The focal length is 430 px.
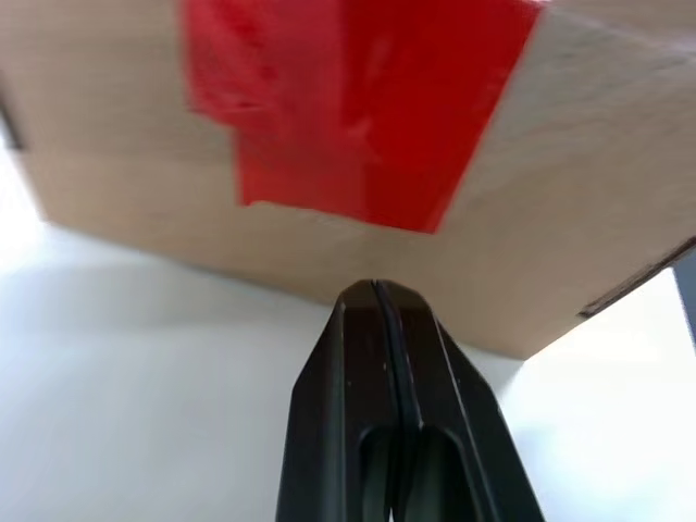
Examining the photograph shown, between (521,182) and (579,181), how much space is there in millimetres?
11

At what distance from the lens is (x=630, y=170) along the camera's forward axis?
7.9cm

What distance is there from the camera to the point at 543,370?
13.5 cm

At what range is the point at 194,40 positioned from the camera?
72 mm

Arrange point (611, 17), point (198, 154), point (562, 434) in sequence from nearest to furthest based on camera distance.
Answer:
point (611, 17) → point (198, 154) → point (562, 434)

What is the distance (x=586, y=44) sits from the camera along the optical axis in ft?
0.212

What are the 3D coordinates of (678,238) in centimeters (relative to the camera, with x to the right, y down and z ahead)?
(6.8, -0.5, 8.7)

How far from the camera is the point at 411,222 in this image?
0.094 meters

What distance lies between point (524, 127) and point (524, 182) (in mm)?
12

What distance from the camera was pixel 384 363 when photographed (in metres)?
0.064

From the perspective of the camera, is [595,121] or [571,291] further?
[571,291]

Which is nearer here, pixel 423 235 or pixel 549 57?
pixel 549 57

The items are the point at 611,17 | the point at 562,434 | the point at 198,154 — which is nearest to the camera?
the point at 611,17

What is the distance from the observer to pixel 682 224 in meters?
0.084

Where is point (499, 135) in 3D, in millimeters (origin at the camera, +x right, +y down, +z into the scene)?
(28, -23, 78)

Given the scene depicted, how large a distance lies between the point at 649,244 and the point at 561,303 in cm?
2.6

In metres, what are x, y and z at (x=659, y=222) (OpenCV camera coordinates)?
(0.063, -0.008, 0.085)

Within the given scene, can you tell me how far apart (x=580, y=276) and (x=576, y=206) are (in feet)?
0.073

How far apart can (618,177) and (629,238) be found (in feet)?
0.055

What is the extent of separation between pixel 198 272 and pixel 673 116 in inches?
4.51

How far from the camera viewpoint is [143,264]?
12.3 centimetres

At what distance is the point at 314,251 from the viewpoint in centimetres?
10.7

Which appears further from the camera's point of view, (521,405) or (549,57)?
(521,405)
